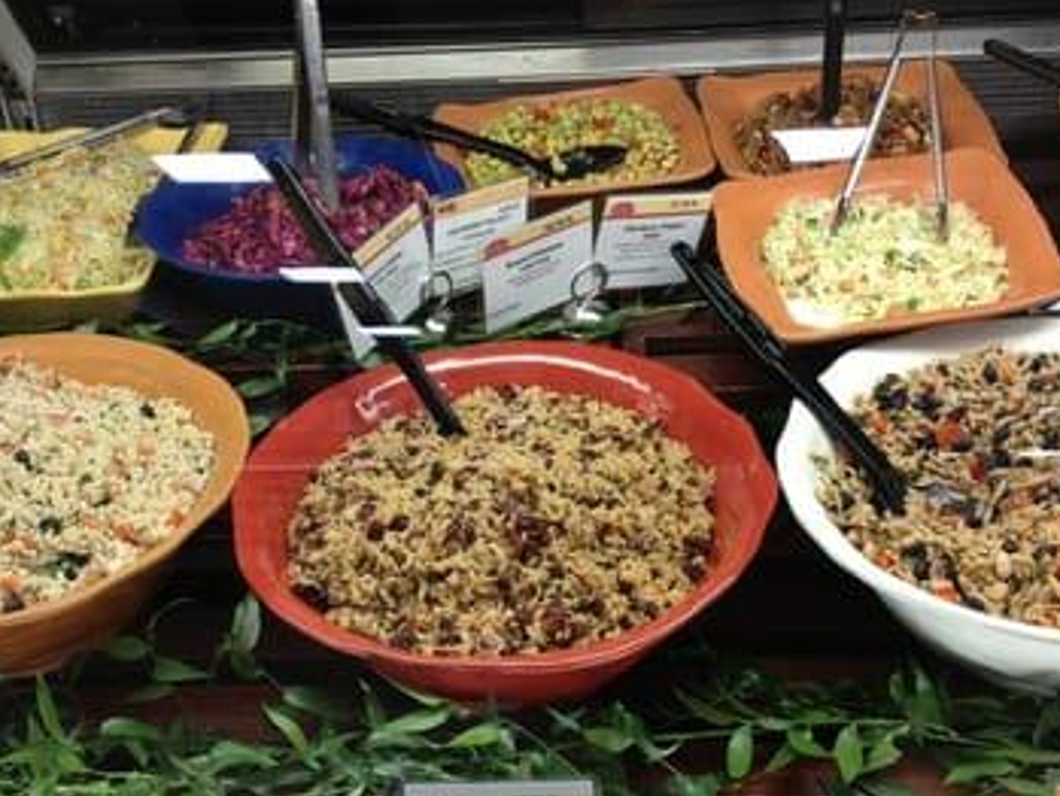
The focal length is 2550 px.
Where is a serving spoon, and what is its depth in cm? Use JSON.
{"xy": [484, 144], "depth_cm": 227.8}
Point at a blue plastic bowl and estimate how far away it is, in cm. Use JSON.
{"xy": [250, 290], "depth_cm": 215.0}
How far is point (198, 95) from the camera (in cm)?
234.5
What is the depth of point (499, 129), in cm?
234.4
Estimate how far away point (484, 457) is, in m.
1.935
